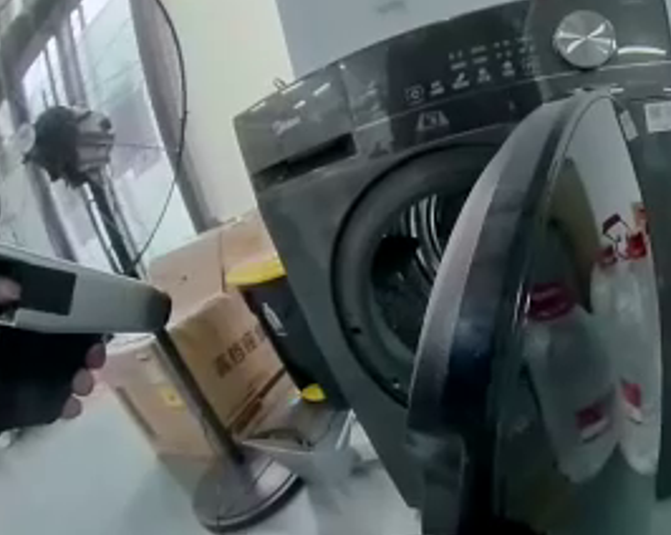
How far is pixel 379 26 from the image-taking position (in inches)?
47.56

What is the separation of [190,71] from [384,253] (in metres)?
1.866

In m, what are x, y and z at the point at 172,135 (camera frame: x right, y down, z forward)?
(-0.867, -0.686, 2.107)

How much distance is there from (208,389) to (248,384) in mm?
191

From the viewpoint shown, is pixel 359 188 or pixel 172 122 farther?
pixel 172 122

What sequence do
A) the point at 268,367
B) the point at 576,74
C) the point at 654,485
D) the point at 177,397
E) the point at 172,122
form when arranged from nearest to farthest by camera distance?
the point at 576,74 → the point at 654,485 → the point at 177,397 → the point at 268,367 → the point at 172,122

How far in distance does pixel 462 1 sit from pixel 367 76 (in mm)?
875

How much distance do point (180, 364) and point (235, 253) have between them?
0.602 metres

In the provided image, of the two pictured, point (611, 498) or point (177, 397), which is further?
point (177, 397)

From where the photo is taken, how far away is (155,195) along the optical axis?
7.680 ft

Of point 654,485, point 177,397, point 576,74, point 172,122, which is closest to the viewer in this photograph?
point 576,74

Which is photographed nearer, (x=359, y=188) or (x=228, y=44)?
(x=359, y=188)

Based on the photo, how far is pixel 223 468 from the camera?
1308 mm

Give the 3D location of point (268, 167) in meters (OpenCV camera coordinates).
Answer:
(-0.103, -0.149, 0.615)

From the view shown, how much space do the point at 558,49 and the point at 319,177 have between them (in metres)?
0.349

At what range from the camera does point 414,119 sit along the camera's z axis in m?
0.467

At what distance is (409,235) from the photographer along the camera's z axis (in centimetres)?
58.3

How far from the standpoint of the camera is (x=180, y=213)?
228.7cm

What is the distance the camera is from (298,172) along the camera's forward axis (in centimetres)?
58.5

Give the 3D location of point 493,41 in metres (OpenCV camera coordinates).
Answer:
(0.156, -0.267, 0.395)

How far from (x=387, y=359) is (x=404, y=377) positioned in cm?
4.6

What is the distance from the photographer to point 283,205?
0.622 meters

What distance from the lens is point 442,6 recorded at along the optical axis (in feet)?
3.587
